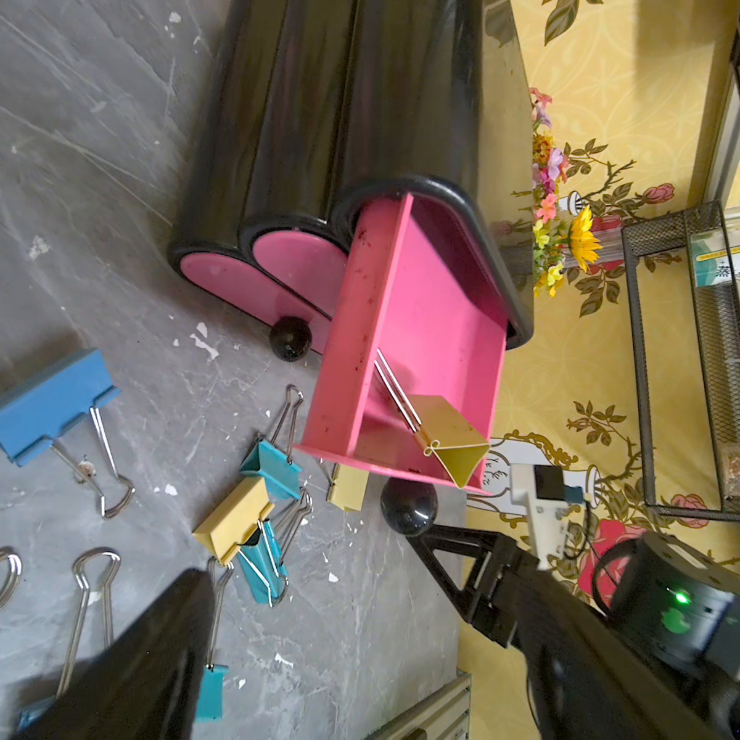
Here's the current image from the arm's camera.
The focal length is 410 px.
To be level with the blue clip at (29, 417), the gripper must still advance 3.3 inches.
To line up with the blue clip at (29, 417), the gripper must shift left.
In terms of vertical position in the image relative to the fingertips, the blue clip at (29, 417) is further up.
